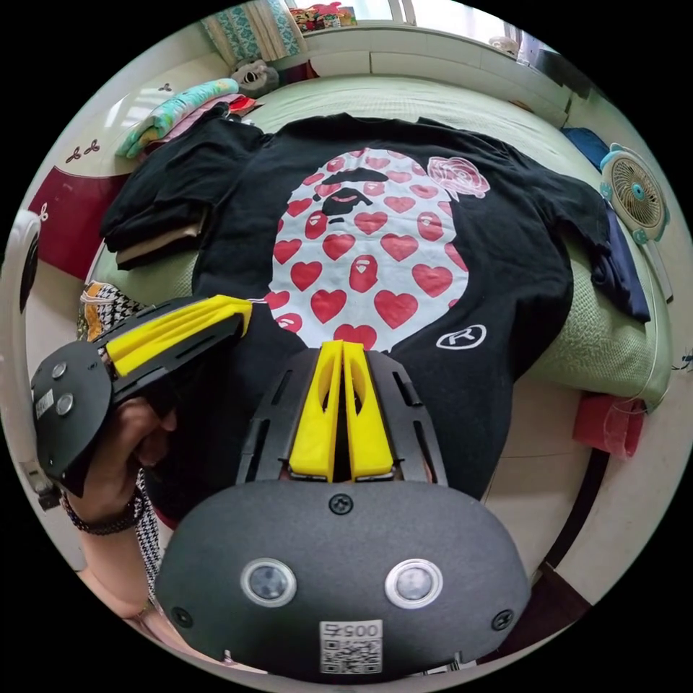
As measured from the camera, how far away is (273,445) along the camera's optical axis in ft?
0.209

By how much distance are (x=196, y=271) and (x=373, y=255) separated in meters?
0.330

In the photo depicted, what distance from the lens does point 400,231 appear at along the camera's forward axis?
9.10 inches

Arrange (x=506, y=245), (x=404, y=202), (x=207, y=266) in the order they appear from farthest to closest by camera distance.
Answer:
(x=207, y=266) → (x=404, y=202) → (x=506, y=245)

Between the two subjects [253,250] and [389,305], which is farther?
[253,250]

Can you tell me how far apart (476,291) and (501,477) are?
87.7cm

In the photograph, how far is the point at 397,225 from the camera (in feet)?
0.764

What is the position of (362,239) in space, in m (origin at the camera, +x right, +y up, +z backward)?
(0.016, 0.147, -0.240)

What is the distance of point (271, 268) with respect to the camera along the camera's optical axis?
0.272 m

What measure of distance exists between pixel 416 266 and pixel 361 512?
24.5 centimetres

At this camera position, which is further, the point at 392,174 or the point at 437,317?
the point at 392,174

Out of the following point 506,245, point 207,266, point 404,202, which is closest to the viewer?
point 506,245

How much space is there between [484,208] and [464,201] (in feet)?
0.110

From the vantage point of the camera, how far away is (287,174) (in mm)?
291

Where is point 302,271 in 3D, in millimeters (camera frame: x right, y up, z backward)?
(-66, 112, -260)

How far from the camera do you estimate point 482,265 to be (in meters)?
0.209

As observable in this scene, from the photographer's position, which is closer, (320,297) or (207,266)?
(320,297)

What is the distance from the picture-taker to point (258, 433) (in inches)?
2.67

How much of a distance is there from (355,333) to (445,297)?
0.115 metres

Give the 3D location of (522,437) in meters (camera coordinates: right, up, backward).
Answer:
(0.752, -0.372, -0.632)

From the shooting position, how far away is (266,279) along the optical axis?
27.5 centimetres

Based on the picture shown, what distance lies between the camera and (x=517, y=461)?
1.992 ft

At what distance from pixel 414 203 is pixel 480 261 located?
0.127 meters
